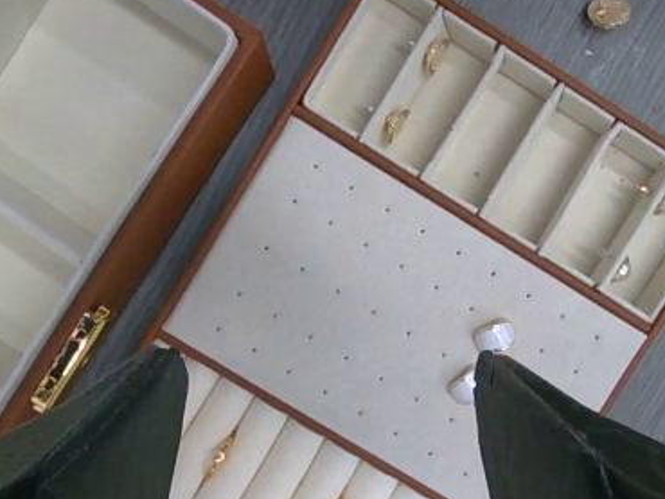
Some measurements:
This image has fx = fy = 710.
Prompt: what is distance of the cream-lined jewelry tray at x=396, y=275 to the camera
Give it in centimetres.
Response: Close to 24.6 centimetres.

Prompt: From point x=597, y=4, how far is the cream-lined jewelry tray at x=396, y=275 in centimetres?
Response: About 12.7 centimetres apart.

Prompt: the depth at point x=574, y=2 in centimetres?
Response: I'd estimate 26.7 centimetres.

